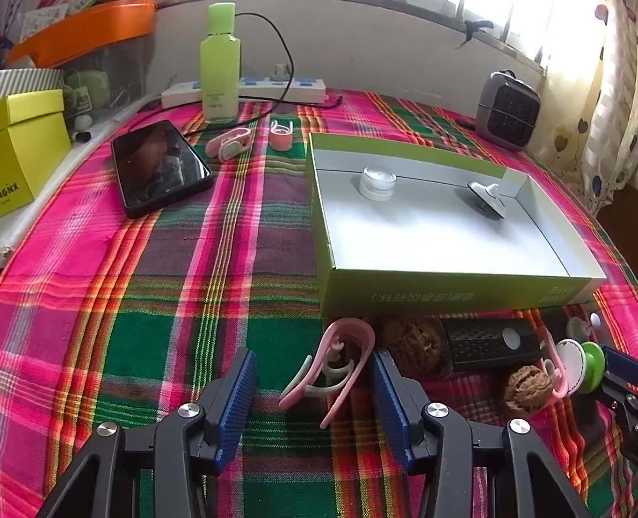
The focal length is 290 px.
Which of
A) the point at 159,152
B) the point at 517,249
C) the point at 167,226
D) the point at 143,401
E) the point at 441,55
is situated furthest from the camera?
the point at 441,55

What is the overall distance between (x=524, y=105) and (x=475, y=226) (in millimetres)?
349

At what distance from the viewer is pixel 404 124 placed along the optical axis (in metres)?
0.375

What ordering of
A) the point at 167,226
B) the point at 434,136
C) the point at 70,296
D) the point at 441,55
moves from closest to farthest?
the point at 70,296
the point at 167,226
the point at 434,136
the point at 441,55

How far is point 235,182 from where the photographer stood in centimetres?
21.9

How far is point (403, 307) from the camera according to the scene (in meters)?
0.137

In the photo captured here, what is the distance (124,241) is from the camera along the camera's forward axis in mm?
163

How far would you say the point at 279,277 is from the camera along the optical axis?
0.513ft

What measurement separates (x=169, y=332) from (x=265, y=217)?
9.9 cm

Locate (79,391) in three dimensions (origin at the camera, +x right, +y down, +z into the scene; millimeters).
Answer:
(-120, 63, 94)

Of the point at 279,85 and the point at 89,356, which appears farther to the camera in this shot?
the point at 279,85

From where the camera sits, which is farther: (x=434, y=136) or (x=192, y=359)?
(x=434, y=136)

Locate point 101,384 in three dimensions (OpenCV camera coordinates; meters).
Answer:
(-0.106, 0.059, 0.100)

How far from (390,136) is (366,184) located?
14.9cm

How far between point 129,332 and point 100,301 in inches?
1.30

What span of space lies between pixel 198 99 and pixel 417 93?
469mm

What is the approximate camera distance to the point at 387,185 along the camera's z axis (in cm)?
20.6

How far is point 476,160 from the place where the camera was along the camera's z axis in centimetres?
23.5

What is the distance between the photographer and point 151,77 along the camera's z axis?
17.80 inches

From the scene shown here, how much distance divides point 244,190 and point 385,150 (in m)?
0.120

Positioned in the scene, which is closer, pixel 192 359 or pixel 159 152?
pixel 192 359

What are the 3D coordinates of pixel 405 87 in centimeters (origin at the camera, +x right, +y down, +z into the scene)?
(19.5, -38.8, 54.5)

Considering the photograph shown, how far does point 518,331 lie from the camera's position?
12.4 centimetres
